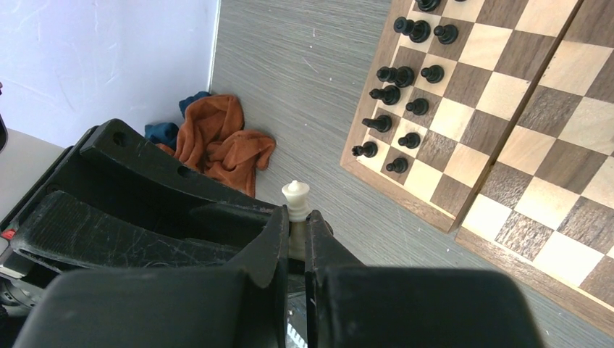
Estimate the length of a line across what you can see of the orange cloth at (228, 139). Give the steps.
Physical size ≈ 15.7 cm
Endpoints: (185, 118), (269, 160)
Size in pixels = √((269 − 185)² + (160 − 118)²) = 94 px
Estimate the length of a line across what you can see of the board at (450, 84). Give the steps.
Physical size ≈ 14.4 cm
Endpoints: (378, 46), (516, 119)
Size in pixels = √((516 − 378)² + (119 − 46)²) = 156 px
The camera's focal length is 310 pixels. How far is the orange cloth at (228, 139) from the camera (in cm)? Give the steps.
Depth = focal length × physical size / size in pixels = 310 × 15.7 / 94 = 51.8 cm
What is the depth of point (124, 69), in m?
0.562
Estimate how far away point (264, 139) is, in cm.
48.5
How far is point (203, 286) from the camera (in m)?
0.033
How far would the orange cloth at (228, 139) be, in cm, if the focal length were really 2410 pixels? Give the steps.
Depth = focal length × physical size / size in pixels = 2410 × 15.7 / 94 = 402.5 cm
